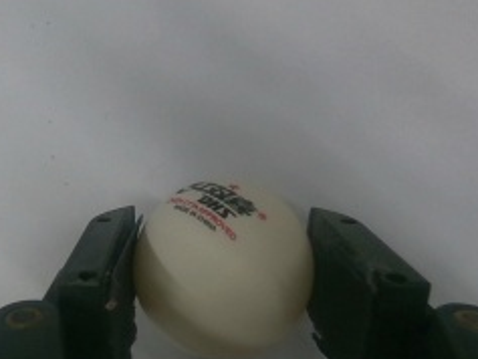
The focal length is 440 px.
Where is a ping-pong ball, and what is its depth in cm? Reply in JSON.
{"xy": [222, 263], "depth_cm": 8.0}
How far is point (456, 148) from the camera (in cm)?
13.0
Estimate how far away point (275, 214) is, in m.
0.09
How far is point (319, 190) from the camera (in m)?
0.13
